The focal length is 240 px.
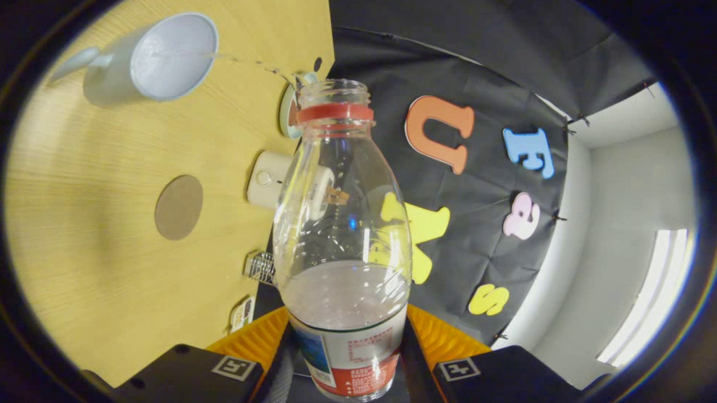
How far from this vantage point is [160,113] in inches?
6.80

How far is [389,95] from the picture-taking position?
2.744 feet

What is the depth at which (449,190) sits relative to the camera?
0.905 meters

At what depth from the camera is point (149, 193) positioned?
19.3cm

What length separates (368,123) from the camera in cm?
9.9

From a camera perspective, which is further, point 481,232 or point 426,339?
point 481,232

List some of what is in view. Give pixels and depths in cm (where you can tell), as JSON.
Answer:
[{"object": "bottle", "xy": [342, 235], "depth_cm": 8.6}, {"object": "tabletop", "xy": [95, 235]}, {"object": "cup", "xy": [161, 58]}, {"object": "coaster", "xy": [178, 206], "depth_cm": 25.8}]

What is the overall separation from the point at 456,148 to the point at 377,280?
950 millimetres

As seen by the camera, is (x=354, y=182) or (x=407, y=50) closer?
(x=354, y=182)

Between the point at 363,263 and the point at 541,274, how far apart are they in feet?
5.027

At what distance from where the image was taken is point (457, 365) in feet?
0.192

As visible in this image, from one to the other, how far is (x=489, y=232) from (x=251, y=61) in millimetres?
1095

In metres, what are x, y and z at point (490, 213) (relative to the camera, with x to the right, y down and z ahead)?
(0.592, 0.053, 0.947)

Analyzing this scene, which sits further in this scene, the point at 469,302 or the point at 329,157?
the point at 469,302

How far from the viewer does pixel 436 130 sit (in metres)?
0.882

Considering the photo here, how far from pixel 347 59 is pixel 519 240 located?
4.064ft

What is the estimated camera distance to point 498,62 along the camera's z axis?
774 millimetres

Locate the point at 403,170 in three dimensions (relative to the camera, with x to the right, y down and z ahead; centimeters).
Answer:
(16.8, -13.5, 86.5)
